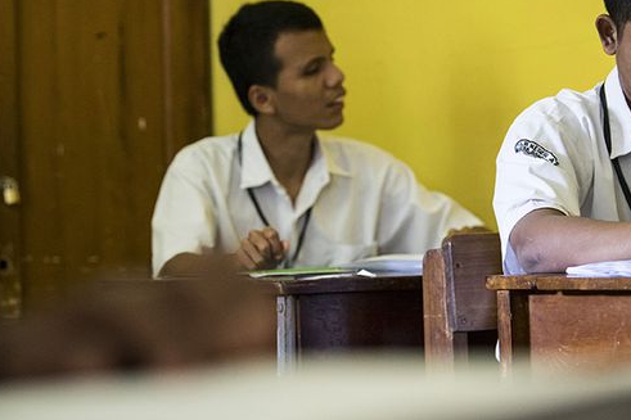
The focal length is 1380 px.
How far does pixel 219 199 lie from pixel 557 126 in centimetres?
139

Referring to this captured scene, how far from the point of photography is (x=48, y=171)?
4202 millimetres

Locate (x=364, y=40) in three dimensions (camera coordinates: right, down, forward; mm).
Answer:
(136, -474, 3845)

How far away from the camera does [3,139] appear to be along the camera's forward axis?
13.6 feet

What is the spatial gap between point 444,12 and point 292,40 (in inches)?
16.9

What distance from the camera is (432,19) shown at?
3540mm

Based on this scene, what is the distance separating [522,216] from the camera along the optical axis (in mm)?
2126

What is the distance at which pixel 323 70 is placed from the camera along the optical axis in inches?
143

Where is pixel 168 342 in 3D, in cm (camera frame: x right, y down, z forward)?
(-4, 3, 36)

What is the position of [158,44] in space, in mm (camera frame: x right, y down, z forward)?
(-493, -522, 4361)

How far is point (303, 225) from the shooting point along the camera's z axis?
350 cm

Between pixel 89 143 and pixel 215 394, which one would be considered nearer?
pixel 215 394

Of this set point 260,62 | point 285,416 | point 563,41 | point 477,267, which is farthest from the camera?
point 260,62

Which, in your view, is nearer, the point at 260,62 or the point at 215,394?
the point at 215,394

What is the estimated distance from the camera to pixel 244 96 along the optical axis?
376cm

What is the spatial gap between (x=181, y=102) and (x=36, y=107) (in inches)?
17.8

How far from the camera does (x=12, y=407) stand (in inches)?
11.6

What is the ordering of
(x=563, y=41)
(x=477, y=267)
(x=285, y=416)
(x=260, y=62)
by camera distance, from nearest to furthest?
(x=285, y=416) → (x=477, y=267) → (x=563, y=41) → (x=260, y=62)

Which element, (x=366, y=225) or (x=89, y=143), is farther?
(x=89, y=143)

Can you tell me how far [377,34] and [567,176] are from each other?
5.50 feet

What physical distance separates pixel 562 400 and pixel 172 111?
13.6 feet

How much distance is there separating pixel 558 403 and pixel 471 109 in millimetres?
3212

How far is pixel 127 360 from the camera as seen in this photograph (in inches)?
14.6
